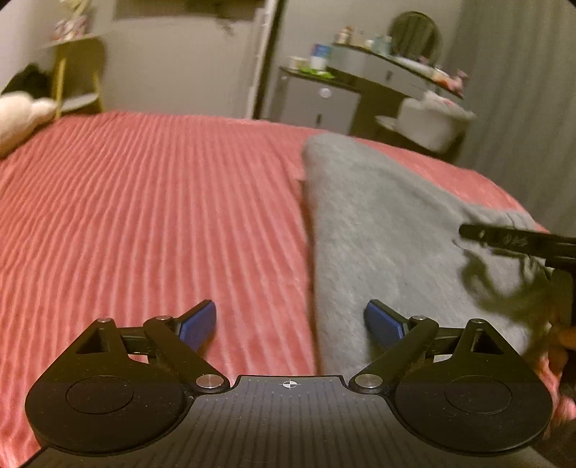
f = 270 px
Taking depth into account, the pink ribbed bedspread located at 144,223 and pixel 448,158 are 187.9 cm apart.
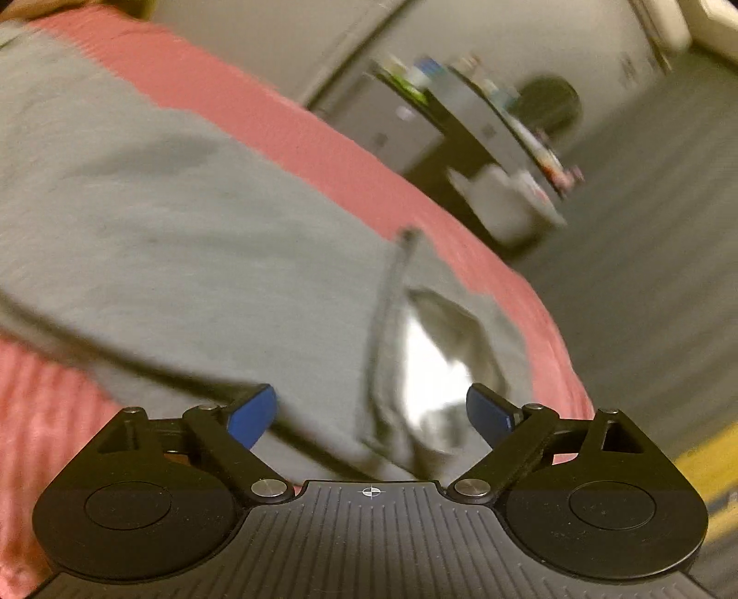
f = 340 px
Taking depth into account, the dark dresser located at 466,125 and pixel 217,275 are 151.4 cm apart.
